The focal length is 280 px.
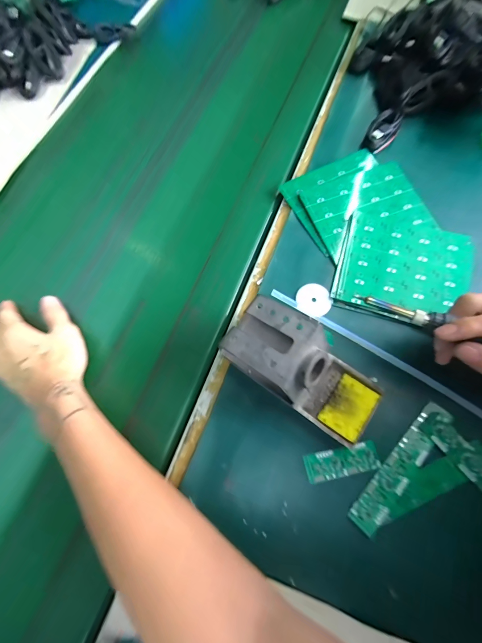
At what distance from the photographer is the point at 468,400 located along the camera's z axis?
0.297 m

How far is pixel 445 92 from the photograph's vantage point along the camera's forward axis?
41.3cm

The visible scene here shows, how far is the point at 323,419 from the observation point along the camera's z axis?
28.6cm

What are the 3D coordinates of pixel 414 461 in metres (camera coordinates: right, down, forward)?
(0.172, 0.138, 0.281)

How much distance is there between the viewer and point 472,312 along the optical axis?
0.256 meters

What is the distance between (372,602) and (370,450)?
0.123m

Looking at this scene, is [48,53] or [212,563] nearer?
[212,563]

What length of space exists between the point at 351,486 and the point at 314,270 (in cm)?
23.9

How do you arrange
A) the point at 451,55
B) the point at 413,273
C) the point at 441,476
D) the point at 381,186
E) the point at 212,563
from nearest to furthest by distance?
the point at 212,563 < the point at 441,476 < the point at 413,273 < the point at 381,186 < the point at 451,55

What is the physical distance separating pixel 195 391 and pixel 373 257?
0.272 metres

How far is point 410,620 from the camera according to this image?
247 mm

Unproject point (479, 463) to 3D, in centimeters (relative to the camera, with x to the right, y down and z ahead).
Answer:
(23.5, 13.9, 28.0)

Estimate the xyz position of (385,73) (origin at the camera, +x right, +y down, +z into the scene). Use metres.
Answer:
(0.231, -0.397, 0.456)

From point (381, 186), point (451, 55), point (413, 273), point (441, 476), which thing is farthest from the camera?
point (451, 55)

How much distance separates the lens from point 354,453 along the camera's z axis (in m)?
0.286

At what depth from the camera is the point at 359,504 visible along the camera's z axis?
271 millimetres

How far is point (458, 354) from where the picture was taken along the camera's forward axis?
245mm

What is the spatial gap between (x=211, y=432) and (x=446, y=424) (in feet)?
0.793

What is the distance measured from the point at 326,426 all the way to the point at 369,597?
146 millimetres

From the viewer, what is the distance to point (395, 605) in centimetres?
24.9

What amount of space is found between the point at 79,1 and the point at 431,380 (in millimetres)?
871

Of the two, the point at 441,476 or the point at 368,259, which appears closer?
the point at 441,476

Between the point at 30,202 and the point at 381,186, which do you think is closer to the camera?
the point at 381,186
